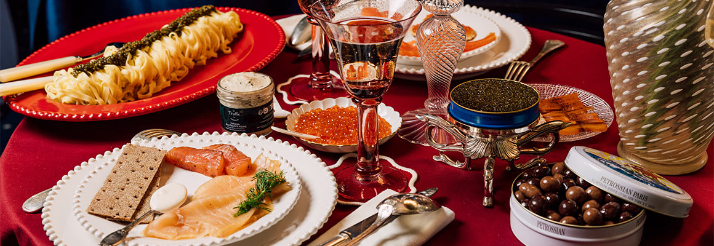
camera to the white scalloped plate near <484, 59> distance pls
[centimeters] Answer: 108.0 centimetres
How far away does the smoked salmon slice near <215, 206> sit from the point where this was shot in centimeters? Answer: 73.3 centimetres
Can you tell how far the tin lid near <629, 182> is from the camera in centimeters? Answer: 69.7 centimetres
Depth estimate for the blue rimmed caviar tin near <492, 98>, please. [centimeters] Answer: 78.4 centimetres
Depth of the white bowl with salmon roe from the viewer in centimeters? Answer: 96.8 centimetres
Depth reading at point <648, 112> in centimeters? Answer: 78.8 centimetres
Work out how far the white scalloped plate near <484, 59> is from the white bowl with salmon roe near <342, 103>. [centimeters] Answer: 21.9 centimetres
